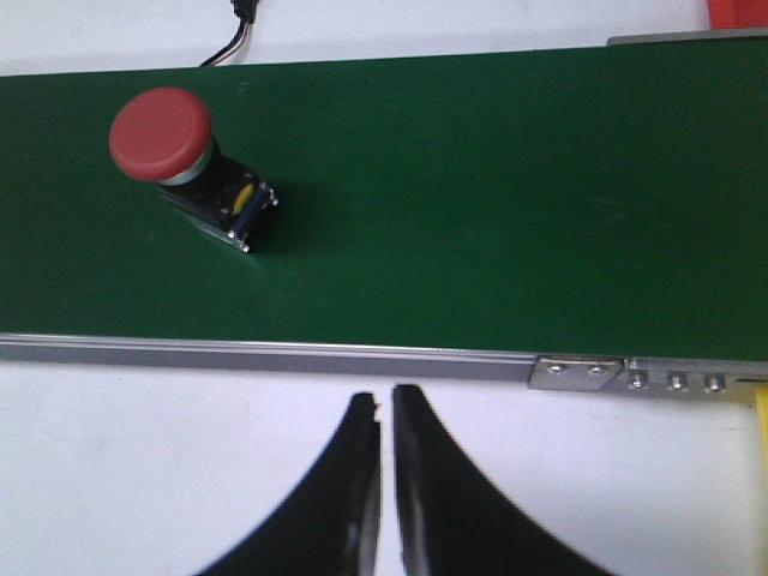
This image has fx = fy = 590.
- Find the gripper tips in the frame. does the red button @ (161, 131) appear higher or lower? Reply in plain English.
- The red button @ (161, 131) is higher in the frame.
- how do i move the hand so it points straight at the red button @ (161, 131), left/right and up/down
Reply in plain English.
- Roughly 79 mm left and 45 mm up.
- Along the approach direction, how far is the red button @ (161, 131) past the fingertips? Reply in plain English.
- 109 mm or so.
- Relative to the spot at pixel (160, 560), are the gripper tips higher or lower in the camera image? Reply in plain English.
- The gripper tips are higher in the camera image.
